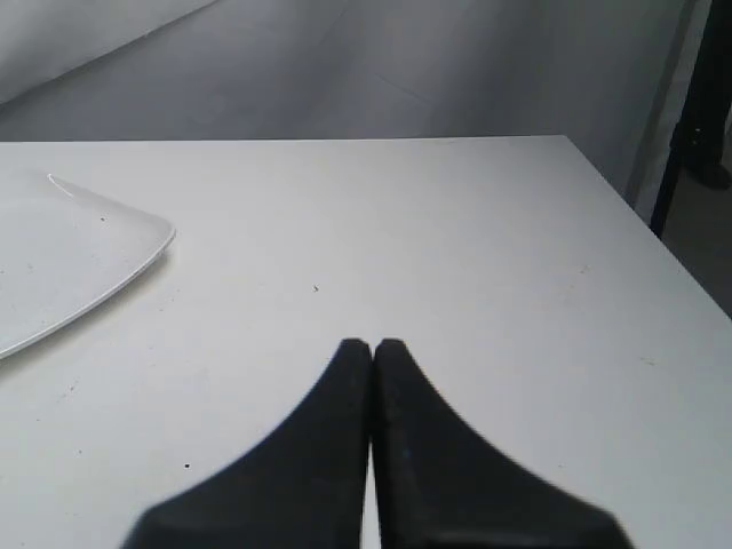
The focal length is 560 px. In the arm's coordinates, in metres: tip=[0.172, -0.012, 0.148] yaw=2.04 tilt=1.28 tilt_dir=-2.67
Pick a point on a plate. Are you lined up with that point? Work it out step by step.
Plate: pixel (69, 257)
Where the gripper would land if it went straight down: below the picture
Gap right in the picture ≈ -0.231 m
Gap up in the picture ≈ 0.279 m
Picture right, in the arm's axes = (cos(yaw), sin(yaw)) = (cos(2.04), sin(2.04)) = (-0.452, 0.892)
Picture up, in the arm's axes = (-sin(yaw), cos(yaw)) = (-0.892, -0.452)
Move = gap right · picture right + gap up · picture up = -0.231 · (-0.452, 0.892) + 0.279 · (-0.892, -0.452) = (-0.144, -0.332) m
Target = tip + move = (0.172, -0.012) + (-0.144, -0.332) = (0.028, -0.344) m
Length of the move = √((-0.144)² + (-0.332)²) = 0.362 m
Lined up (within 0.02 m)? 0.362 ≥ 0.02, so no
